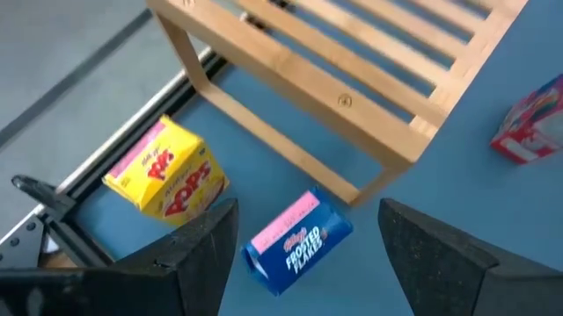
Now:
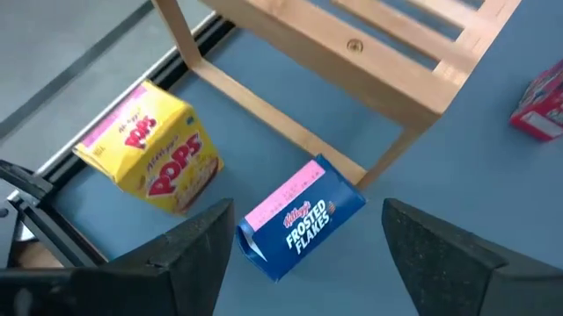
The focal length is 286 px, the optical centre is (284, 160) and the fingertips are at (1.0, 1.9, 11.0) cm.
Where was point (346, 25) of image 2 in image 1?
[338, 82]
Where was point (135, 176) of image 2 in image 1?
[156, 202]
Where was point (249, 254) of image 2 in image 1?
[254, 273]
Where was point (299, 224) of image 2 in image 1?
[297, 248]
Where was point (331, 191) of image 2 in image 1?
[324, 220]
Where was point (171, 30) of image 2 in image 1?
[183, 62]
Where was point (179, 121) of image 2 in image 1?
[194, 153]
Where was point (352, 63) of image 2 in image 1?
[341, 116]
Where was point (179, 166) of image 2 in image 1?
[191, 189]
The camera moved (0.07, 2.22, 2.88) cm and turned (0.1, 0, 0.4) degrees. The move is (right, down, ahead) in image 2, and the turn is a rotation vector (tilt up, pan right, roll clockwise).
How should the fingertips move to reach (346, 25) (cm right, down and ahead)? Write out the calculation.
In image 1: (338, 82)
Lens distortion: small
Without the rotation = (338, 82) rotated by (-0.1, 0, -0.4) degrees = (337, 82)
Parallax in y = 82 − 25 = 57 px
Pixels from centre = 82 − 160 = -78 px
Depth = (focal length × move down − pixels from centre × move ahead) / parallax = (286 × 2.22 − (-78) × 2.88) / 57 = (634.92 − (-224.64)) / 57 = 859.56 / 57 = 15.1 cm
Right of the camera = (x − centre x) × depth / focal length = (346 − 284) × 15.1 / 286 = 3.3 cm
Down from the camera = (y − centre y) × depth / focal length = (25 − 160) × 15.1 / 286 = -7.1 cm
Offset = (right, down, depth) − fingertips = (3.3, -7.1, 15.1) − (1.0, 1.9, 11.0) = (2.3, -9.0, 4.1) cm
Would the fingertips close on that exact spot? no
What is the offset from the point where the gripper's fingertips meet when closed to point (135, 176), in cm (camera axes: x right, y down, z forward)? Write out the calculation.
In image 1: (156, 202)
Lens distortion: small
Without the rotation = (156, 202) rotated by (-0.1, 0, -0.4) degrees = (156, 203)
Parallax in y = 203 − 176 = 27 px
Pixels from centre = 203 − 160 = 43 px
Depth = (focal length × move down − pixels from centre × move ahead) / parallax = (286 × 2.22 − 43 × 2.88) / 27 = (634.92 − 123.84) / 27 = 511.08 / 27 = 18.9 cm
Right of the camera = (x − centre x) × depth / focal length = (135 − 284) × 18.9 / 286 = -9.8 cm
Down from the camera = (y − centre y) × depth / focal length = (176 − 160) × 18.9 / 286 = 1.1 cm
Offset = (right, down, depth) − fingertips = (-9.8, 1.1, 18.9) − (1.0, 1.9, 11.0) = (-10.8, -0.8, 7.9) cm
Would the fingertips close on that exact spot? no
